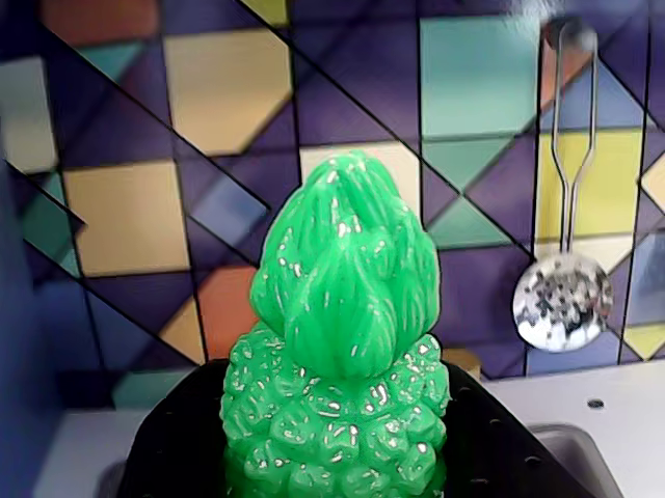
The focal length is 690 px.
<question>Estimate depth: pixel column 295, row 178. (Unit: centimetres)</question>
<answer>about 34.2 cm</answer>
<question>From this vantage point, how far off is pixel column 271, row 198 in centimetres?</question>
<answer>about 34.5 cm</answer>
